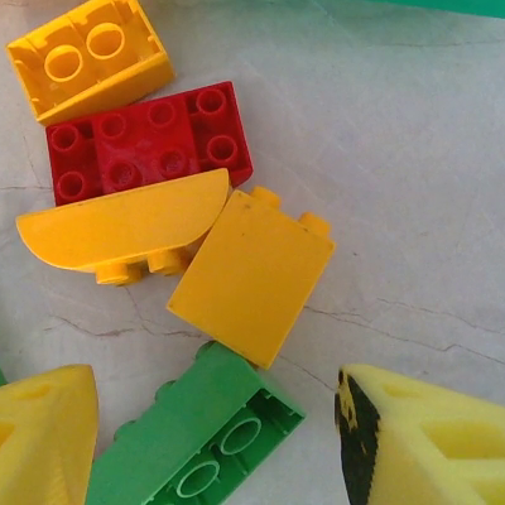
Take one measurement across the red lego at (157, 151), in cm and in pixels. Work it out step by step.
Physical span ≈ 6.3 cm
Edge pixels: (52, 177), (242, 131)
Span in pixels = √((242 - 52)² + (177 - 131)²) = 195 px
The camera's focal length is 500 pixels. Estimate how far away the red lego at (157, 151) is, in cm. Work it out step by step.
Distance from the camera = focal length · physical span / span in pixels = 500 · 6.3 / 195 = 16.2 cm
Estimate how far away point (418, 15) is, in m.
0.18
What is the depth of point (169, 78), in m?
0.18
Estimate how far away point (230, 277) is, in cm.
13.4
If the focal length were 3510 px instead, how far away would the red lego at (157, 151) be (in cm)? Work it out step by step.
Distance from the camera = focal length · physical span / span in pixels = 3510 · 6.3 / 195 = 113.4 cm
